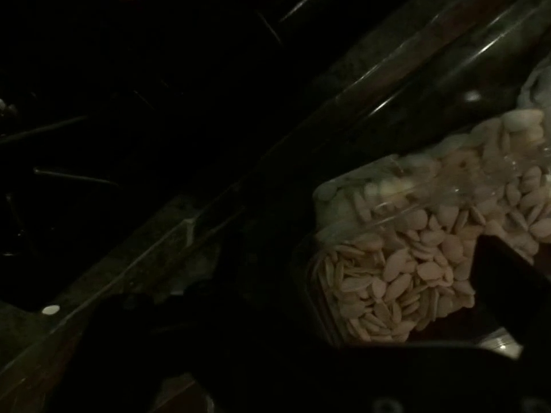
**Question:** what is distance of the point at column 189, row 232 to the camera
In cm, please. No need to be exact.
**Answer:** Estimated at 46 cm.

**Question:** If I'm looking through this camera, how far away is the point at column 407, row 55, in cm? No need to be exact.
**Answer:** It's 40 cm away.

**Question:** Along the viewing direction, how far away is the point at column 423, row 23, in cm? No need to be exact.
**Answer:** Approximately 38 cm.

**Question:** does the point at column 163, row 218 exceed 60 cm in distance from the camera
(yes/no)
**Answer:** no

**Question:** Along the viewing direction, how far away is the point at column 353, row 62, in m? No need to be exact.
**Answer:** 0.39 m from the camera.

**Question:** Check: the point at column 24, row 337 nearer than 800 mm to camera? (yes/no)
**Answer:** yes

